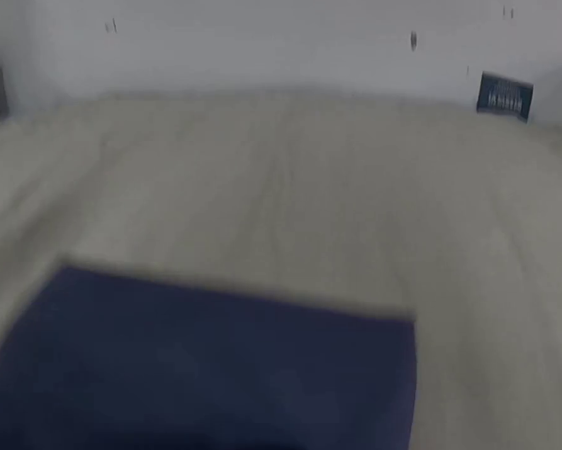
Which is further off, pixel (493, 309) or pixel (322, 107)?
pixel (322, 107)
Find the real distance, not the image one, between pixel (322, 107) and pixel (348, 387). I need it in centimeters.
64.1 centimeters
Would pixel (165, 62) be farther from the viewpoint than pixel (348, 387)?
yes
